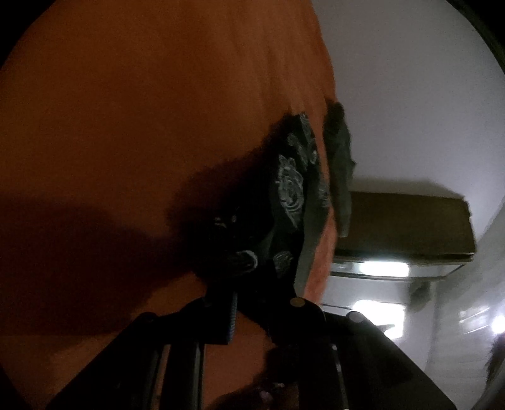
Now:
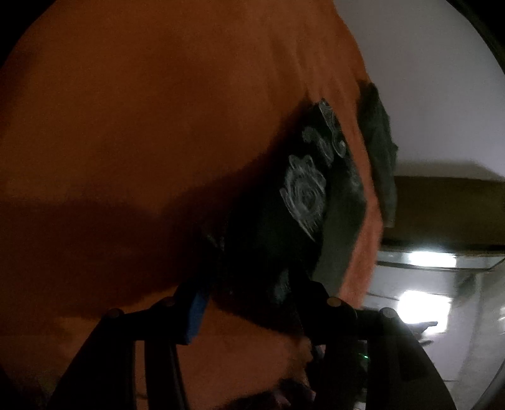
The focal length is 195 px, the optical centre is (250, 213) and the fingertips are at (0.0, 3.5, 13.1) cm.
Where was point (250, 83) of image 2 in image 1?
[249, 85]
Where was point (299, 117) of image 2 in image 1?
[282, 124]
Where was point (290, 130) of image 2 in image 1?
[276, 135]
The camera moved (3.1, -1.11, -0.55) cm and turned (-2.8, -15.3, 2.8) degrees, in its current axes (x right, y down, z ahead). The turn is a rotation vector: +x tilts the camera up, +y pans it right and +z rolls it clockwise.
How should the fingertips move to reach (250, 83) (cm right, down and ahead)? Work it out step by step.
In image 1: (249, 85)
Lens distortion: large, but it mostly cancels out here
With the camera's turn undone = (249, 85) rotated by (2.8, 15.3, -2.8) degrees = (296, 65)
Parallax in x = 296 - 250 = 46 px
Pixels from centre = 296 - 250 = 46 px
Depth = (focal length * move right - pixels from centre * move ahead) / parallax = (195 * 3.1 - 46 * (-0.55)) / 46 = (604.5 - (-25.3)) / 46 = 629.8 / 46 = 13.7 cm
Right of the camera ~ 0.0 cm
Down from the camera ~ -10.9 cm
From the fingertips = (right, down, depth) - fingertips = (0.0, -10.9, 13.7) - (0.0, 3.5, 13.1) = (0.0, -14.4, 0.6) cm
Is that point where the fingertips would close? no
